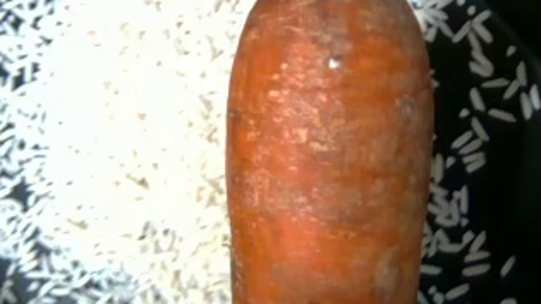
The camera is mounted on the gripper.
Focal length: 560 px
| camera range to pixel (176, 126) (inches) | 6.2 |
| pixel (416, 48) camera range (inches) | 2.7 |
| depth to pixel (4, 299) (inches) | 6.5 |
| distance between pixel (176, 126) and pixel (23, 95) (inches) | 1.9 |
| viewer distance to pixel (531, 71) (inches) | 5.5 |
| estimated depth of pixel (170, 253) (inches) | 6.1 |
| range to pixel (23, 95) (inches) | 6.7 |
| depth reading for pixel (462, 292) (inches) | 5.4 |
